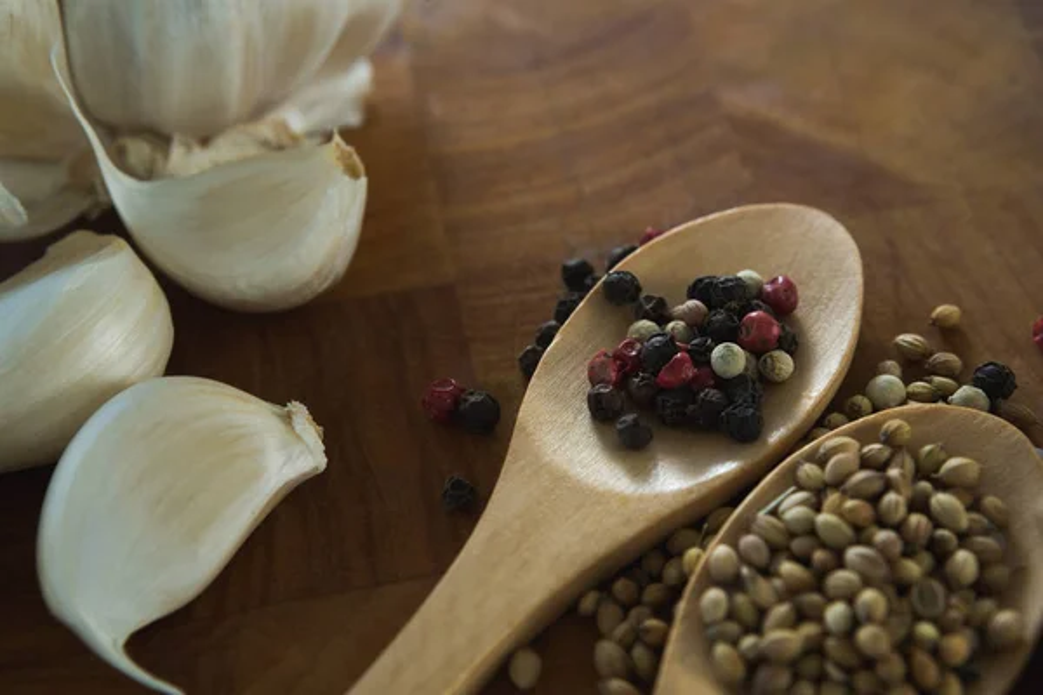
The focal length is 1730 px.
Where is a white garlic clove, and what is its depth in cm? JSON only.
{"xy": [245, 219], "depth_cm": 17.5}
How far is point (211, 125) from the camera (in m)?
0.188
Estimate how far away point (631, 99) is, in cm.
20.9
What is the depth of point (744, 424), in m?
0.167
